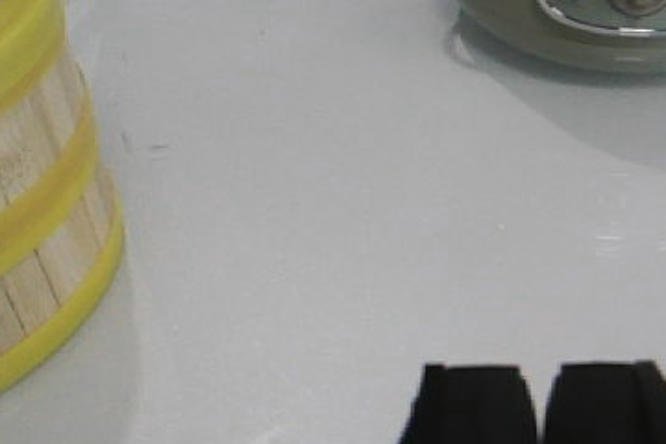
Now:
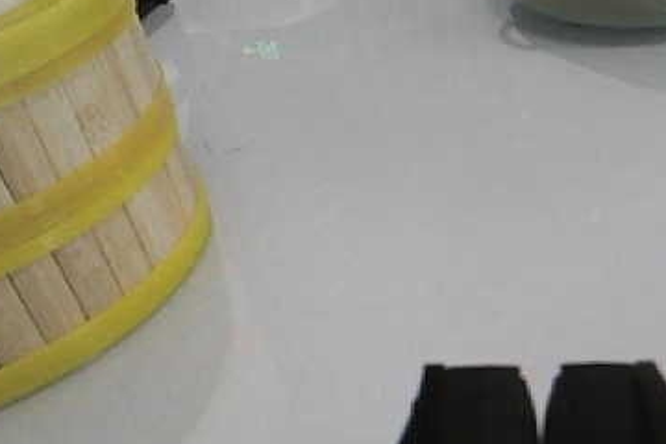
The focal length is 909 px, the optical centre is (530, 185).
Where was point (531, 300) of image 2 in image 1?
hidden
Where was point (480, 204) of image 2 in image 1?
[405, 264]
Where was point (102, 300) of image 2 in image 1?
[4, 344]
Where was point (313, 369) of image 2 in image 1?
out of view
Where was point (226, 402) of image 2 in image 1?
out of view
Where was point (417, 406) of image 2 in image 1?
on the gripper
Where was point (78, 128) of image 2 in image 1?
out of view
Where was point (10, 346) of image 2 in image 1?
out of view
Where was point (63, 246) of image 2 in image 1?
out of view
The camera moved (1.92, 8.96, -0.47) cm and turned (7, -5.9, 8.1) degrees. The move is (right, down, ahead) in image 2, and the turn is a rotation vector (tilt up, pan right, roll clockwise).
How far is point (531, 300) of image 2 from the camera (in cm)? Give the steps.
In image 1: hidden, so can't triangulate
Depth: about 38.0 cm
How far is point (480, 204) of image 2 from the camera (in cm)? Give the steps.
In image 1: (405, 264)
Lens distortion: small
With the camera's turn undone = (405, 264) rotated by (-7, 5.9, -8.1) degrees = (518, 387)
Parallax in y = 387 - 204 = 183 px
Pixels from centre = 387 - 185 = 202 px
Depth = (focal length * move down - pixels from centre * move ahead) / parallax = (909 * 8.96 - 202 * (-0.47)) / 183 = (8144.64 - (-94.94)) / 183 = 8239.58 / 183 = 45.0 cm
